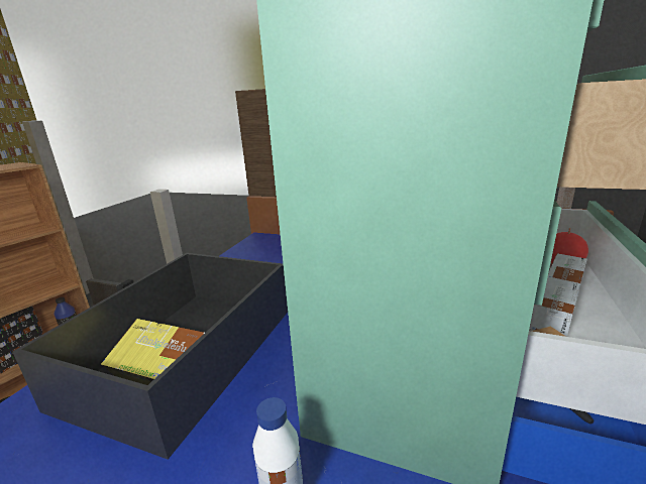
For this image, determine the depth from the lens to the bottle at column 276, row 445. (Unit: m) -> 0.357 m from the camera.
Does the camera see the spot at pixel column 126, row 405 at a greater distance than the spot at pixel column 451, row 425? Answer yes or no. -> Yes
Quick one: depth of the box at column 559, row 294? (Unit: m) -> I'd say 0.495 m.
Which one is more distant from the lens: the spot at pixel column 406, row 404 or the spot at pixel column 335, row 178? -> That's the spot at pixel column 406, row 404.
